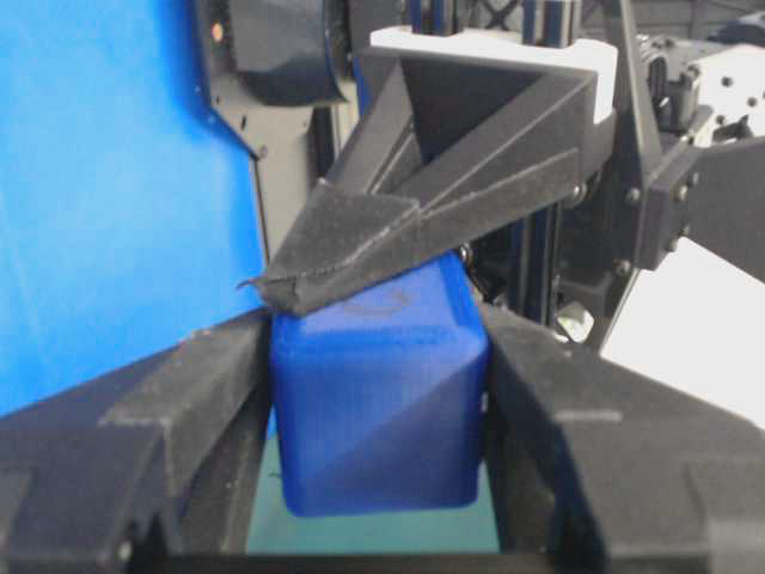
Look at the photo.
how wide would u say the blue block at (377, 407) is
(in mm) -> About 35 mm.
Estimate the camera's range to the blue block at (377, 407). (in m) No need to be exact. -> That's 0.13 m.
